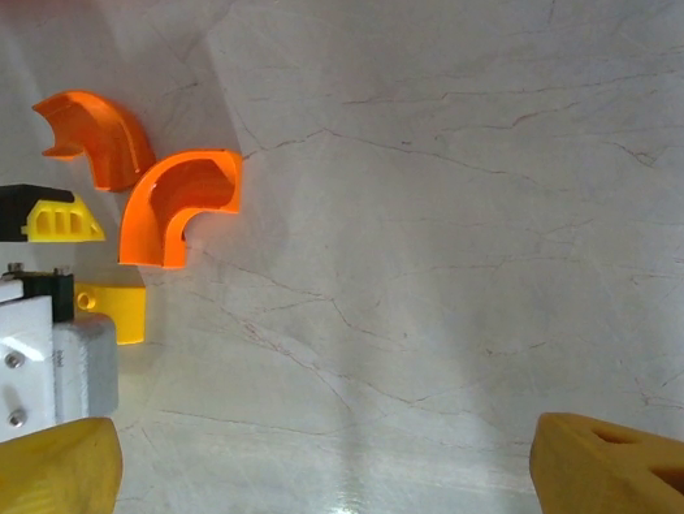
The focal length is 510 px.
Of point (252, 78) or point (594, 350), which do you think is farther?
point (252, 78)

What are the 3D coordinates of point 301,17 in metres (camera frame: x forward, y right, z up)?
(0.264, -0.022, 0.125)

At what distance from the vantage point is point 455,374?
242 mm

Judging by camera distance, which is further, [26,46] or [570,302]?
[26,46]

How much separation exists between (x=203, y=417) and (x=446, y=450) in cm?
13.1

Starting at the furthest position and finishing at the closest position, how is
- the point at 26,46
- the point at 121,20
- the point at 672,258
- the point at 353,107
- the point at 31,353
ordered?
the point at 26,46 > the point at 121,20 > the point at 353,107 > the point at 672,258 > the point at 31,353

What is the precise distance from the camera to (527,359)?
0.764 ft

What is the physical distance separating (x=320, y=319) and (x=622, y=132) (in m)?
0.16

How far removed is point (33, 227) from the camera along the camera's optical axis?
0.21 m

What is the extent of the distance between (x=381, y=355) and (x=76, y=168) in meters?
0.22

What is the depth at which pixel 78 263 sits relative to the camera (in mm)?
305

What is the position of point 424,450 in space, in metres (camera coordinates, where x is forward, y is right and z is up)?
(0.246, 0.039, -0.092)

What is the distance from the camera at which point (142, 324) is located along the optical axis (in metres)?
0.29

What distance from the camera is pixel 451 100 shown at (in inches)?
9.53

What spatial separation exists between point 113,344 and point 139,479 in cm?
14.3

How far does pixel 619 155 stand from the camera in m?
0.22

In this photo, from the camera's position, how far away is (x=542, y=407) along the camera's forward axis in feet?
0.76

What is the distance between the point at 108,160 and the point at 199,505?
0.20m

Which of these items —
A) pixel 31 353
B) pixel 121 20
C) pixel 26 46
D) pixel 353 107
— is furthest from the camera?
pixel 26 46

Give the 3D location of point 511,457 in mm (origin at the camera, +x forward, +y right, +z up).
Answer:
(235, 77, -91)

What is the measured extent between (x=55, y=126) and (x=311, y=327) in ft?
0.66

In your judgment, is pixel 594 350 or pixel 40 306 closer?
pixel 40 306

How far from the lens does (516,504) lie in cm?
23.5
